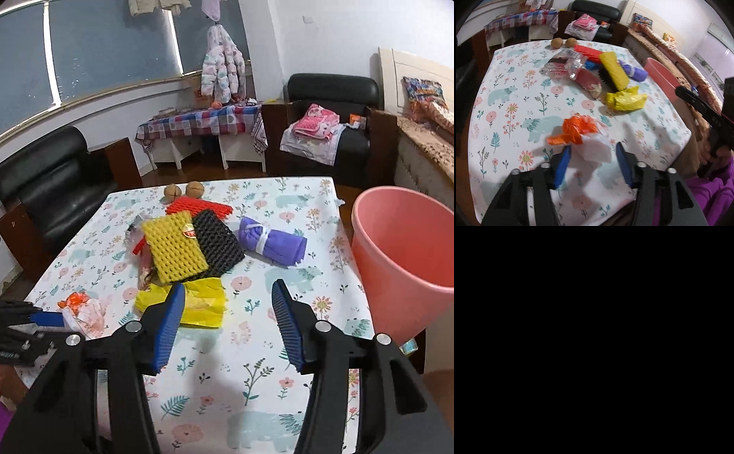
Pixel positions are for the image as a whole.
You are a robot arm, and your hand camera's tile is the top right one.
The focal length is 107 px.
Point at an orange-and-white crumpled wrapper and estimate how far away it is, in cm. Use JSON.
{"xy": [577, 132], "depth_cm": 10.9}
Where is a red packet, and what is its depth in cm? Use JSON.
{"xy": [590, 82], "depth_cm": 19.2}
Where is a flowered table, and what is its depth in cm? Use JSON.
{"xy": [508, 97], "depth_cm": 14.4}
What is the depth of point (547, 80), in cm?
18.8
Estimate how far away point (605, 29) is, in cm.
109.9
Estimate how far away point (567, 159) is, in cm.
9.9
